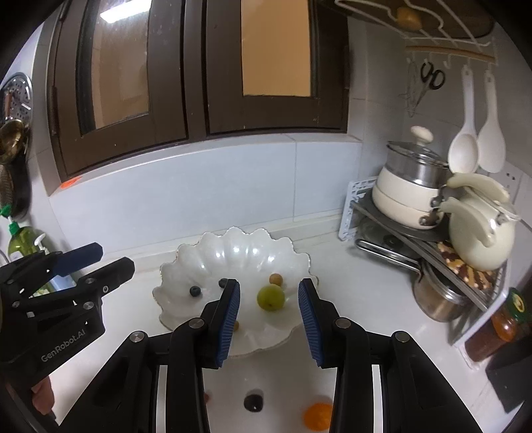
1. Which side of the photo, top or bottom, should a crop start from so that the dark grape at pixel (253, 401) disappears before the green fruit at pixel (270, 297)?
bottom
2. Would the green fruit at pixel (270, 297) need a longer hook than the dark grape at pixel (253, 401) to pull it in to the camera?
yes
